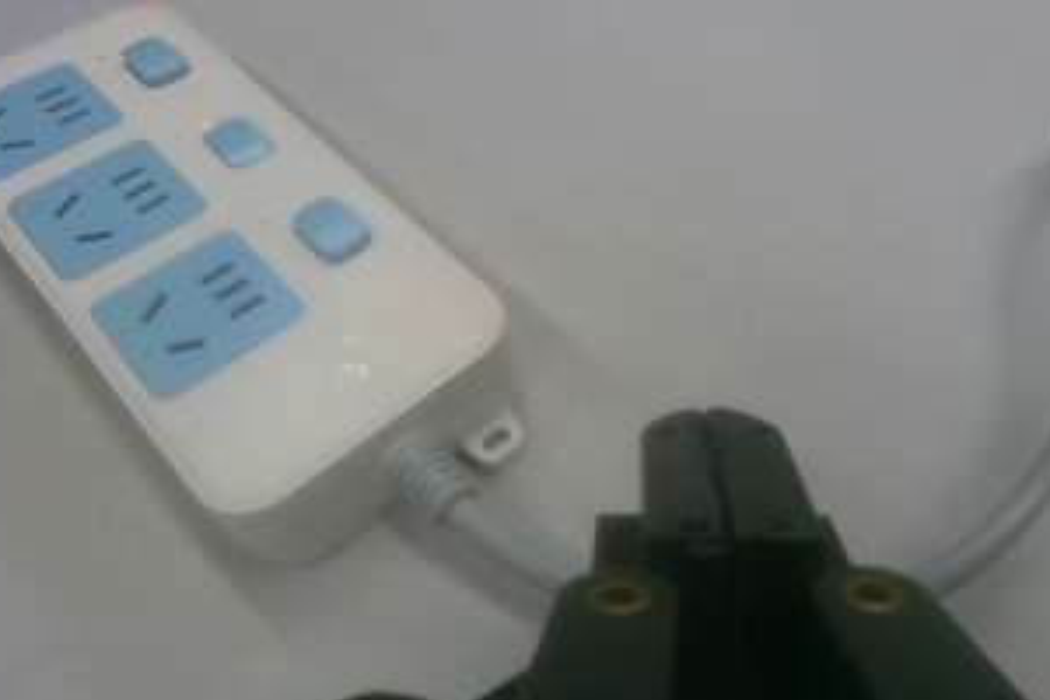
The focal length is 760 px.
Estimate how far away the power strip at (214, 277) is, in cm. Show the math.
Actual size: about 7.0 cm
Edge pixels: (97, 367), (353, 172)
Size in pixels = sqrt((353 - 97)^2 + (367 - 172)^2) = 322 px
Depth = focal length * actual size / size in pixels = 760 * 7.0 / 322 = 16.5 cm
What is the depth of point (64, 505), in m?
0.168
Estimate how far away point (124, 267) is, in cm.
16.5
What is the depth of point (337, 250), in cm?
16.6
